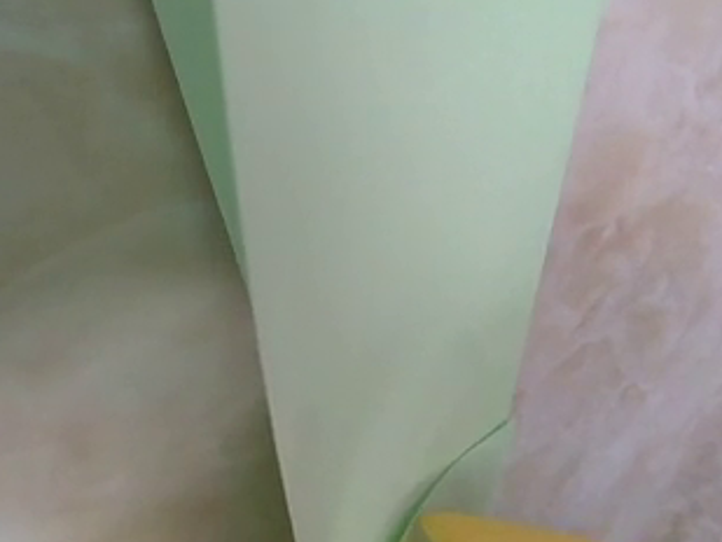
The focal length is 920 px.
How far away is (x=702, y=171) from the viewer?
223 mm

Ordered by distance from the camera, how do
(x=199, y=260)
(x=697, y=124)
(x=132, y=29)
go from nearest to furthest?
(x=132, y=29) → (x=199, y=260) → (x=697, y=124)

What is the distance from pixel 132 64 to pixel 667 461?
0.250 metres

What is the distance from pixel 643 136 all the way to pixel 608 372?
0.224ft

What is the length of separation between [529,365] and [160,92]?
121 millimetres

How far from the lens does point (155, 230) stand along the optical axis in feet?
0.381

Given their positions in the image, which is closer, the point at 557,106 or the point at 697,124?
the point at 557,106

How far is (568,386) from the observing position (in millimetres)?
224

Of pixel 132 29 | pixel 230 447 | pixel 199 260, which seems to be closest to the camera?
pixel 132 29

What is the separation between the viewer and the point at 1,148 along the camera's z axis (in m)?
0.097

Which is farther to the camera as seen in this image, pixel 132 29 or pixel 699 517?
pixel 699 517

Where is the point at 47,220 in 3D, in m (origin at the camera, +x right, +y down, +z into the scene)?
(-0.036, -0.006, 0.105)

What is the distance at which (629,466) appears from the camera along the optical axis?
0.279 metres

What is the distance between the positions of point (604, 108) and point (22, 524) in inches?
4.99

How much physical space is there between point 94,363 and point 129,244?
1.7 centimetres

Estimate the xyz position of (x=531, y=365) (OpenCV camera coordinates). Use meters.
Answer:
(0.037, 0.021, 0.205)

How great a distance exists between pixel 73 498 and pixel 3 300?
36 mm

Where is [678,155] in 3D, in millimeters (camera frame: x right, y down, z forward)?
(71, -26, 210)

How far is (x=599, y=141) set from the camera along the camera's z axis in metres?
0.183

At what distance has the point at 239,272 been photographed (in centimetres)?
13.0

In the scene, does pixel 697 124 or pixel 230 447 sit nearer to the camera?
pixel 230 447

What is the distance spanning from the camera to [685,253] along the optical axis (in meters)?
0.238

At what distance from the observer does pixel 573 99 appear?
0.168 m
